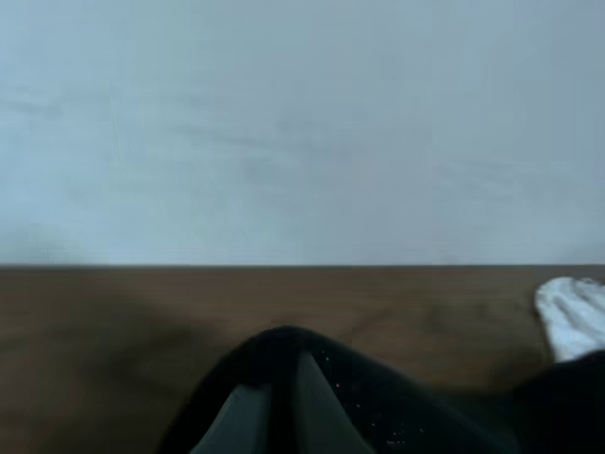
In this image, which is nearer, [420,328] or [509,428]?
[509,428]

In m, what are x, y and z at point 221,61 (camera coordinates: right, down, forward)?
(-0.060, -0.121, 0.295)

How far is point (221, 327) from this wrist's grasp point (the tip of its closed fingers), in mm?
274

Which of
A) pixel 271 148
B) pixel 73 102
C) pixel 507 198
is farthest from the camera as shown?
pixel 507 198

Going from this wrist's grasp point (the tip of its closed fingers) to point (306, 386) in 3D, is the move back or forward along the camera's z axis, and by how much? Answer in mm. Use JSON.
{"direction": "back", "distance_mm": 21}

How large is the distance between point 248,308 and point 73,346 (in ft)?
0.500

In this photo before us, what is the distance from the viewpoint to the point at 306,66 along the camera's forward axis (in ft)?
1.071

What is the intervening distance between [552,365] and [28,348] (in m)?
0.542

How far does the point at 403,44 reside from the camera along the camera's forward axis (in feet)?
1.158

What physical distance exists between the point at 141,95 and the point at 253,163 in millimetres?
109

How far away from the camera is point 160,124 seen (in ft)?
0.987

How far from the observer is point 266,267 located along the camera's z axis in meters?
0.439

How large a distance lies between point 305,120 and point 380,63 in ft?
0.261

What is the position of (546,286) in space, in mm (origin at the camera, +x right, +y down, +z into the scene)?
(363, 90, 633)

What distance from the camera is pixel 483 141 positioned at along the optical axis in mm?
462

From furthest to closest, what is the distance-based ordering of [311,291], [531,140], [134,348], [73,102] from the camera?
[531,140] > [311,291] > [134,348] > [73,102]

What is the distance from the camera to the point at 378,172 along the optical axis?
424 mm

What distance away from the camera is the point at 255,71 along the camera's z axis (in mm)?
310

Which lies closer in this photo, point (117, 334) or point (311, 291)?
point (117, 334)

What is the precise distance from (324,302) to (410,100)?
0.708 ft

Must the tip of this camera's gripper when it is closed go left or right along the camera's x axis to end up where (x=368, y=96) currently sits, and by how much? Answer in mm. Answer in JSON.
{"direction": "right", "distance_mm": 65}

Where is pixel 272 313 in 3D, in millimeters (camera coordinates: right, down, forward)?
(-29, 83, 391)

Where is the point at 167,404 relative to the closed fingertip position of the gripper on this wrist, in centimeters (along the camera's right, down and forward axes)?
(-8.9, 9.2, 18.9)

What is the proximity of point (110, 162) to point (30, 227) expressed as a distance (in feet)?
0.278

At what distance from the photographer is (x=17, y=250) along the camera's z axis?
315 millimetres

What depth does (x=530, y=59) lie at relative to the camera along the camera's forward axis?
41.9 cm

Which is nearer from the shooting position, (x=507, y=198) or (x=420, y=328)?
(x=420, y=328)
